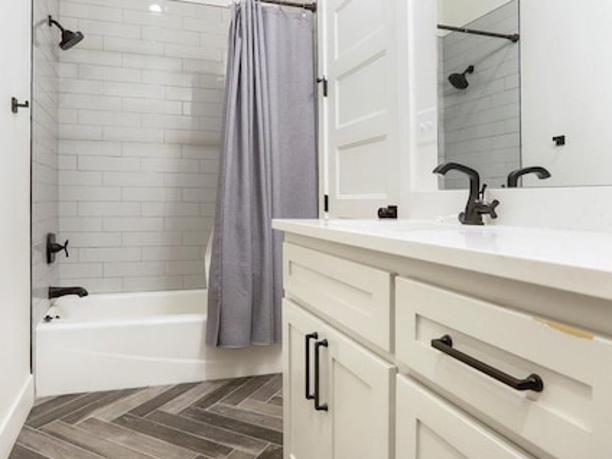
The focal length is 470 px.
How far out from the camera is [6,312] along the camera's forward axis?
1.72 meters

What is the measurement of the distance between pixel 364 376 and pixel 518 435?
371 millimetres

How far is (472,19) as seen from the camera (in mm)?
1486

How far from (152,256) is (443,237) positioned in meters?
2.47

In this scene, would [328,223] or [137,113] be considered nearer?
[328,223]

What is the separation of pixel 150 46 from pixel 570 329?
3087mm

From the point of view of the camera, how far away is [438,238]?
2.81 ft

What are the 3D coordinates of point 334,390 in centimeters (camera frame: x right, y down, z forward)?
(6, 37, 109)

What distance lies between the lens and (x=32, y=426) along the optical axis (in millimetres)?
1925

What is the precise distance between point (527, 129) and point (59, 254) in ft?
8.48

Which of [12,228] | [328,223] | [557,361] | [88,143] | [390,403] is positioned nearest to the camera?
[557,361]

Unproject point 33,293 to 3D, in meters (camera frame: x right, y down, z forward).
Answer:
(-1.29, 0.30, 2.17)

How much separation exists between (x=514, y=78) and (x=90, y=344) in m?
2.13

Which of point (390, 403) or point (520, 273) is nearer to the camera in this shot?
point (520, 273)

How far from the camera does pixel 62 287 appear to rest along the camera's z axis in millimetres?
2630

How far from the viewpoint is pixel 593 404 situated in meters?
0.50

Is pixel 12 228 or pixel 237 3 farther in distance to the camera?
pixel 237 3

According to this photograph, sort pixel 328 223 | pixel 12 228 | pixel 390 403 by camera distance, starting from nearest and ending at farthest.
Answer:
1. pixel 390 403
2. pixel 328 223
3. pixel 12 228

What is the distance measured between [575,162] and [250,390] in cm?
180

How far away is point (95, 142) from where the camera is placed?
9.50ft

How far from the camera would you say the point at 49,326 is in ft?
7.25

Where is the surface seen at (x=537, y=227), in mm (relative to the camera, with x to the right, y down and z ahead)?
(580, -6, 1208)

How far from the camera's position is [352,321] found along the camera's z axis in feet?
3.25
